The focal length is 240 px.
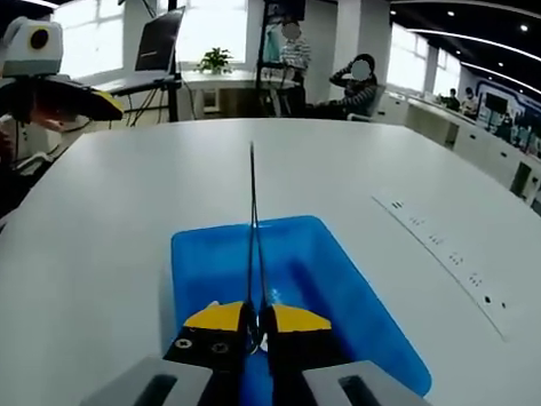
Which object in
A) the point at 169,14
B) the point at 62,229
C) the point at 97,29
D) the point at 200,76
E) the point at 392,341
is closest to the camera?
the point at 392,341

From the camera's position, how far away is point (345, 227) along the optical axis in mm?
282

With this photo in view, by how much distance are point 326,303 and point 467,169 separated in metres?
0.69

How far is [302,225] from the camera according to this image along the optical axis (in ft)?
0.66

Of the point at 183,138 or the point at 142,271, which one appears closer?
the point at 142,271

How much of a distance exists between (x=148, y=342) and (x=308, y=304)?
0.426 ft

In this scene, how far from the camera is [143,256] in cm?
21.0

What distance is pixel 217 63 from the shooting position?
2.65m

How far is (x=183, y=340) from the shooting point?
0.228 ft

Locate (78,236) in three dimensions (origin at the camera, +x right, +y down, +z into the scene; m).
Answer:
(-0.221, 0.041, 0.213)

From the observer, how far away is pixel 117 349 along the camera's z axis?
0.415 feet

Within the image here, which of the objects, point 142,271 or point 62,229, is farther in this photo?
point 62,229

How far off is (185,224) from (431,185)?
17.96 inches

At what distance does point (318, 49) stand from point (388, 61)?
1368 mm

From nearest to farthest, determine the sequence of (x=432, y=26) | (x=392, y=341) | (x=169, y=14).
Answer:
(x=392, y=341) → (x=169, y=14) → (x=432, y=26)

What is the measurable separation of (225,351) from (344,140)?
595 millimetres

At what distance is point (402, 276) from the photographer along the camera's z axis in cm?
21.8

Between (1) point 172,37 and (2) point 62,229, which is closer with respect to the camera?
(2) point 62,229

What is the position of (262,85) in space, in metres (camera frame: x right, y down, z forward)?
(-0.064, -1.047, 1.968)

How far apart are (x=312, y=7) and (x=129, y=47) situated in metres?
3.48

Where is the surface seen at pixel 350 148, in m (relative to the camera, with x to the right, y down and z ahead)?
(0.187, -0.127, 0.531)

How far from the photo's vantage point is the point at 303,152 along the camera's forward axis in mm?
474

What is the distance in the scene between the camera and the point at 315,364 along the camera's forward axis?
0.06m
